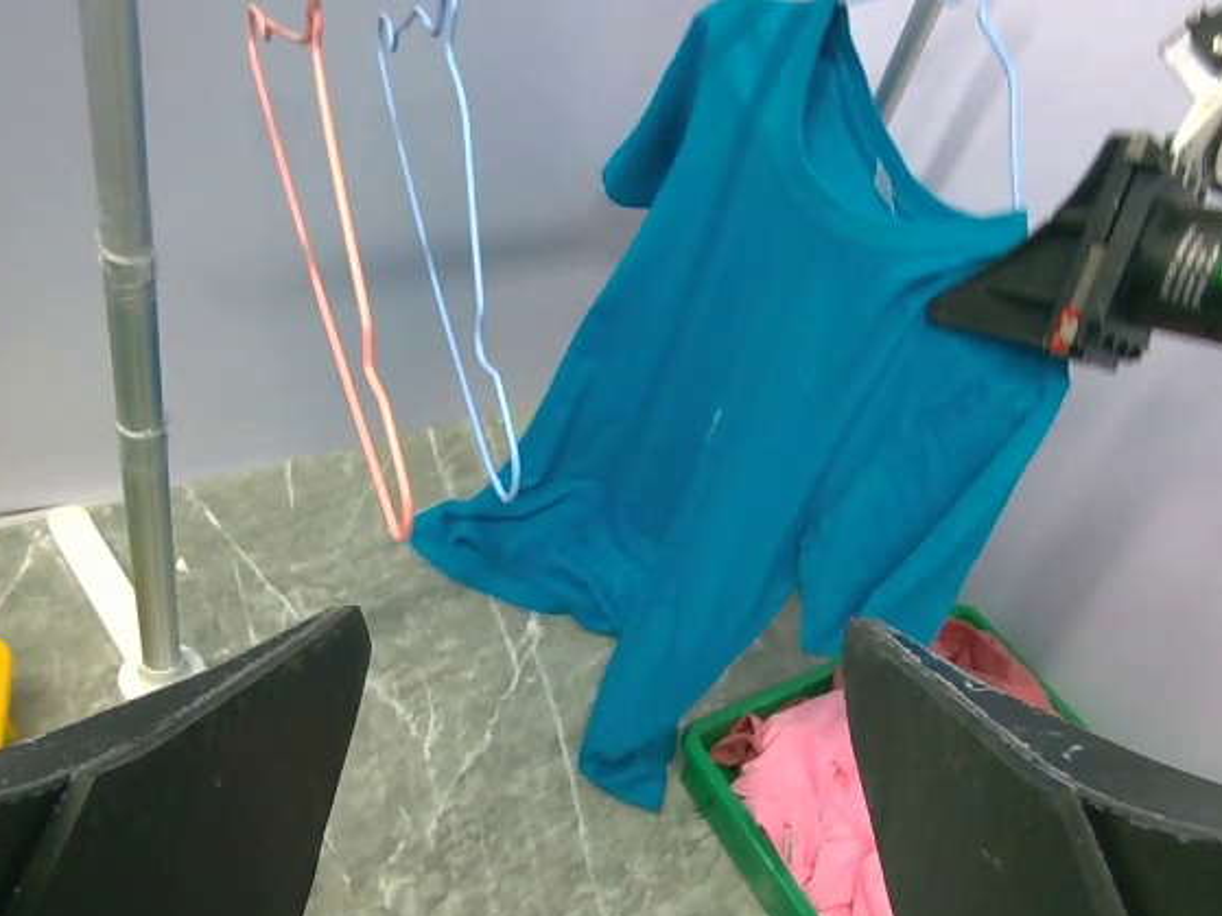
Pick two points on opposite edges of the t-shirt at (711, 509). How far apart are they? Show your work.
Physical size ≈ 46.6 cm
Edges: (581, 748), (902, 158)
Apparent size = √((902 − 581)² + (748 − 158)²) = 672 px
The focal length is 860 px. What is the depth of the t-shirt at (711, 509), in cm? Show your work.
Distance = focal length × physical size ÷ apparent size = 860 × 46.6 ÷ 672 = 59.6 cm
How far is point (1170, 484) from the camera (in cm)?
69.2
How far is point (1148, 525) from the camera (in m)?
0.715
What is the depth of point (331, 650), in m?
0.132
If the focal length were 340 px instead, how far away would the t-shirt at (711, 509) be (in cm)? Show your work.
Distance = focal length × physical size ÷ apparent size = 340 × 46.6 ÷ 672 = 23.6 cm
